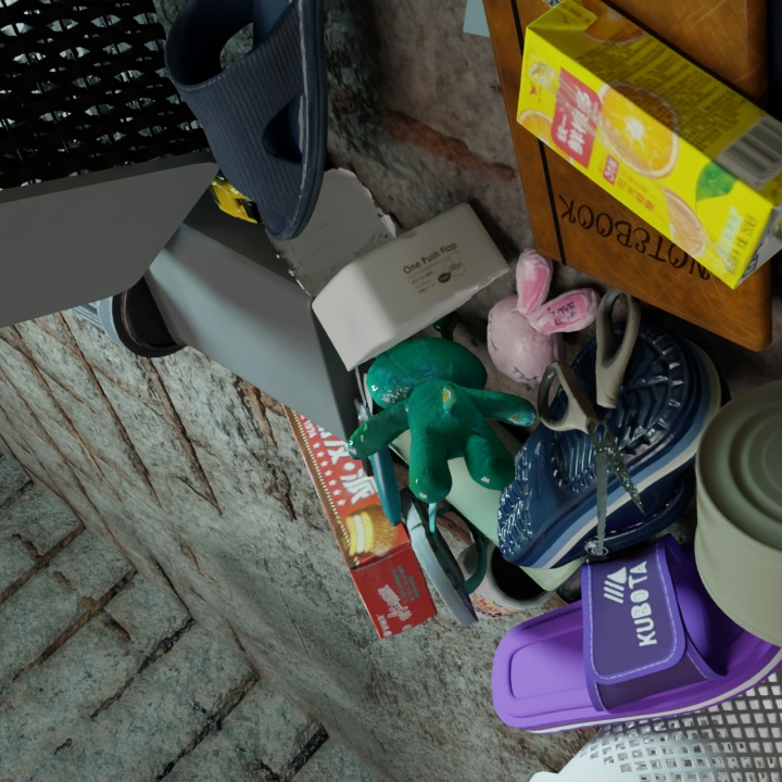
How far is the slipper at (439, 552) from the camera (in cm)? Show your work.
Opposite edges: (404, 489), (467, 626)
Actual size across the view: about 12.6 cm
Size in the image = sqrt((467 - 404)^2 + (626 - 489)^2) = 151 px
Focal length: about 1000 px
Distance from the camera = focal length * actual size / size in the image = 1000 * 12.6 / 151 = 83.4 cm
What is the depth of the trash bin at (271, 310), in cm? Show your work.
Opposite edges: (341, 169), (341, 439)
Actual size across the view: about 22.4 cm
Size in the image = 439 - 169 = 270 px
Distance from the camera = focal length * actual size / size in the image = 1000 * 22.4 / 270 = 83.0 cm
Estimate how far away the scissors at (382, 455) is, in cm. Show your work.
Opposite edges: (356, 369), (397, 524)
Actual size across the view: about 12.8 cm
Size in the image = sqrt((397 - 356)^2 + (524 - 369)^2) = 160 px
Distance from the camera = focal length * actual size / size in the image = 1000 * 12.8 / 160 = 80.0 cm
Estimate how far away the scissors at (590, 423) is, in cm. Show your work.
Opposite edges: (602, 298), (607, 554)
Actual size across the view: about 14.5 cm
Size in the image = sqrt((607 - 602)^2 + (554 - 298)^2) = 256 px
Distance from the camera = focal length * actual size / size in the image = 1000 * 14.5 / 256 = 56.6 cm
